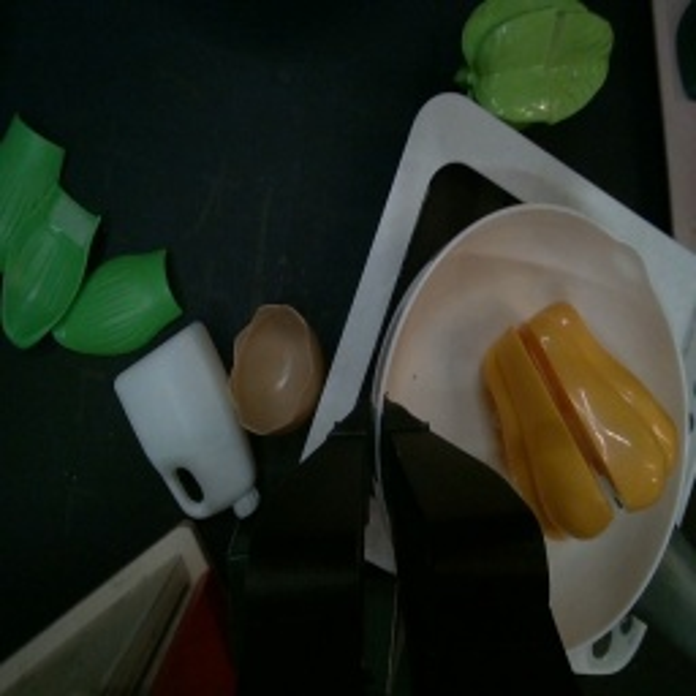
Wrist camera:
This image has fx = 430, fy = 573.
Q1. Depth estimate for the white bottle near (191, 425), please. Give it in m.
A1. Looks like 0.168 m.

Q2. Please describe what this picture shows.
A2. The picture shows a dark gripper above a black surface with assorted toy food items, including a yellow-orange pepper-like piece in a pale round dish, green pieces, and a brown eggshell shape.

Q3. How far does the camera sit from the surface at (338, 28) in m?
A3. I'd say 0.187 m.

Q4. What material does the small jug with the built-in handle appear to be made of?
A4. White plastic

Q5. In terms of distance from the camera, does the surface at (175, 25) exceed the surface at (395, 235)?
A5. yes

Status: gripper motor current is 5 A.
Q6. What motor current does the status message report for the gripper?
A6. The status message reports a gripper motor current of 5 A.

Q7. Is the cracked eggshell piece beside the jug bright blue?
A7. No, the eggshell piece beside the jug is brown.

